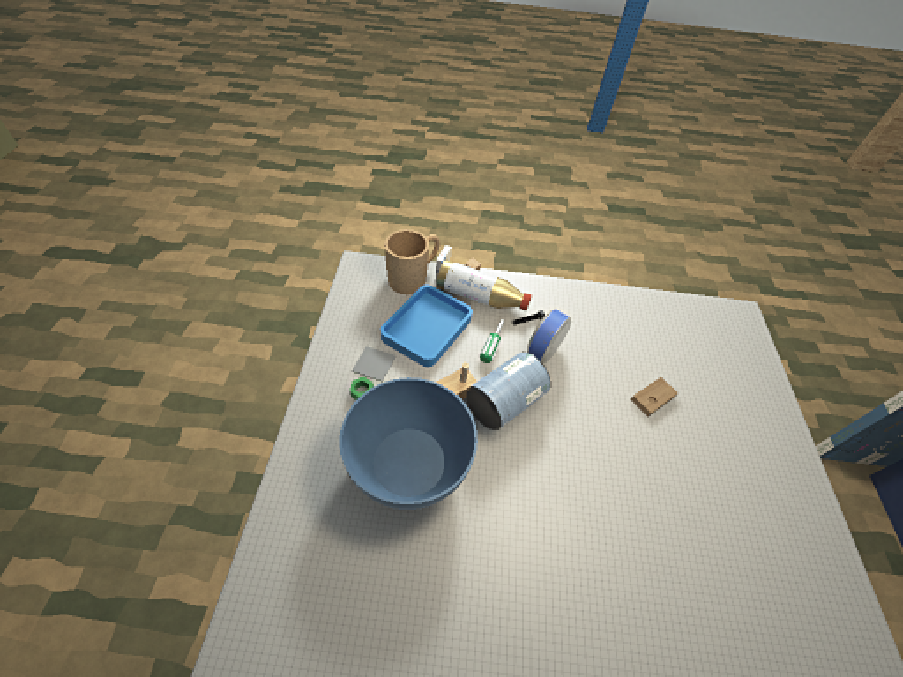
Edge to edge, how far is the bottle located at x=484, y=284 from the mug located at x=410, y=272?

0.023 metres.

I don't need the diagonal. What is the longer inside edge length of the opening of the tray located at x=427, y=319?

0.126 metres.

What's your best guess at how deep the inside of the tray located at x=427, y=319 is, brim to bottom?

0.017 metres.

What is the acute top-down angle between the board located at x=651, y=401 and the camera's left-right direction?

35°.

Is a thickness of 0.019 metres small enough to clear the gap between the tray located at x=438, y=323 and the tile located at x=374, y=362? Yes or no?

No.

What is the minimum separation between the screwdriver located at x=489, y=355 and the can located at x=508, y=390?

0.032 metres.

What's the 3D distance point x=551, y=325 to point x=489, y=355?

0.109 metres.

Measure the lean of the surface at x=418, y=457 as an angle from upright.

90°.

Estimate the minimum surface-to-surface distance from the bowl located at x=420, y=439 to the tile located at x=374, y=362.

0.073 metres.

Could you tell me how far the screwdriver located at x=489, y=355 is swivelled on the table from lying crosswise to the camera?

68°.

